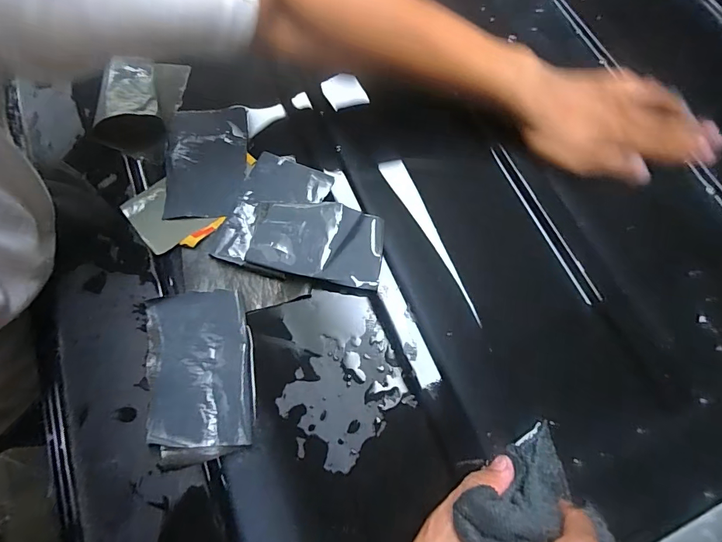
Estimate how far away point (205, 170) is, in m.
0.387
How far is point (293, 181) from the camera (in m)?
0.377
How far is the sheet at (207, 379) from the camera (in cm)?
31.7
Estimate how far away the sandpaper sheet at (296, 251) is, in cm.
35.0
